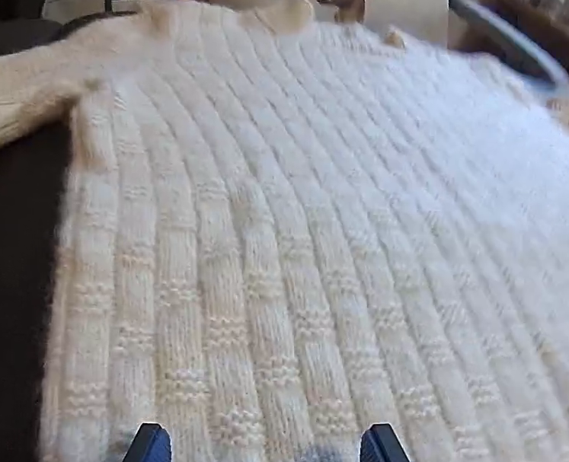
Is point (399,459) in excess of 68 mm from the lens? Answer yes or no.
yes
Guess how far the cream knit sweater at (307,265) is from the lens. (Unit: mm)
181 mm
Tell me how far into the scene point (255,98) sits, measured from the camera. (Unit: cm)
28.3 cm
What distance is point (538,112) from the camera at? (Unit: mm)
415 mm
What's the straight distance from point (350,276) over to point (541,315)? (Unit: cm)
9.5 cm
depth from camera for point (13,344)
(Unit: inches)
5.7 in
